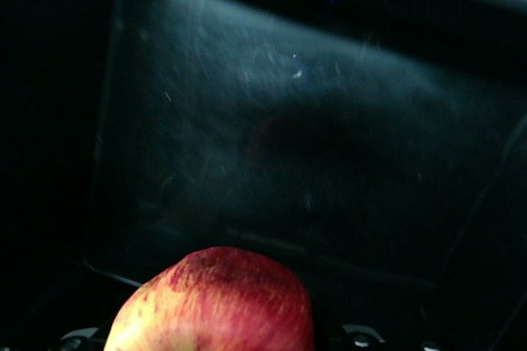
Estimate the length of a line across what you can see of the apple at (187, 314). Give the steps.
True span ≈ 5.8 cm
Opposite edges: (118, 314), (311, 314)
Apparent span = 311 − 118 = 193 px
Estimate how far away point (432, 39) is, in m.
0.193
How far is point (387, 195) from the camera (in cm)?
22.5
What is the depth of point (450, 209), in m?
0.221
